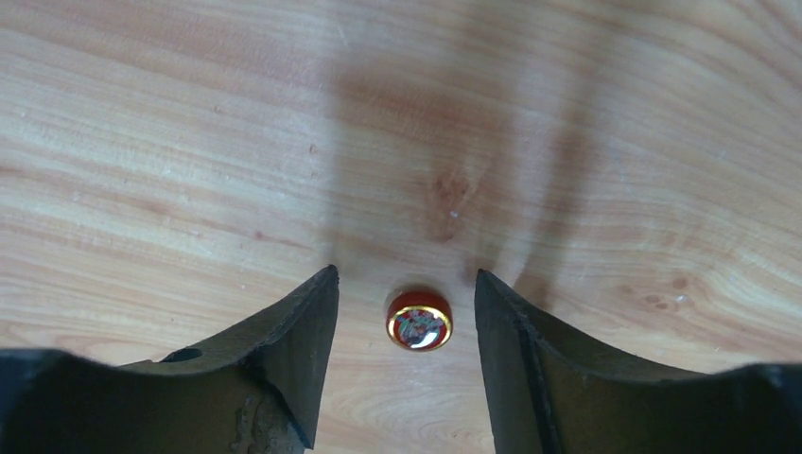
Can you tell me the distance from the gripper's fingers to the small round coin-like disc seen at (419, 312), in centimeters? Return JSON.
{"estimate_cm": 1.4}
